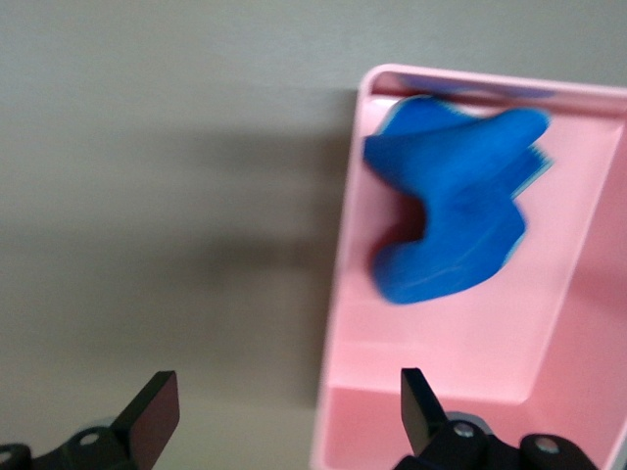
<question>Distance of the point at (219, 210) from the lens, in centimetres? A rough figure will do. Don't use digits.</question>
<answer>Thirty-five centimetres.</answer>
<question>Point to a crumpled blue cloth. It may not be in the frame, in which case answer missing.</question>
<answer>(451, 216)</answer>
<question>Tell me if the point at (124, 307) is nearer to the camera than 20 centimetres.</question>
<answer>No.</answer>
